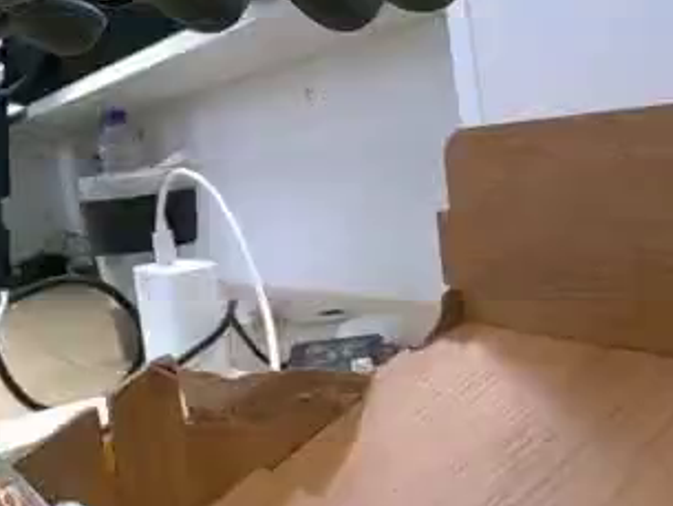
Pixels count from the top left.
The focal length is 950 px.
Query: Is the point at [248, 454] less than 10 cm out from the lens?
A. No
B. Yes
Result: A
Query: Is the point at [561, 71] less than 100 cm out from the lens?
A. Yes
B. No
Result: A
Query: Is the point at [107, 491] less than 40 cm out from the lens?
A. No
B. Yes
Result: B
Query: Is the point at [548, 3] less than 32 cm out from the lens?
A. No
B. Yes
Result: A
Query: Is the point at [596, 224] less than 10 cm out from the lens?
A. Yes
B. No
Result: B
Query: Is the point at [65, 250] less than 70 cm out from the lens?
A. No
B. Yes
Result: A
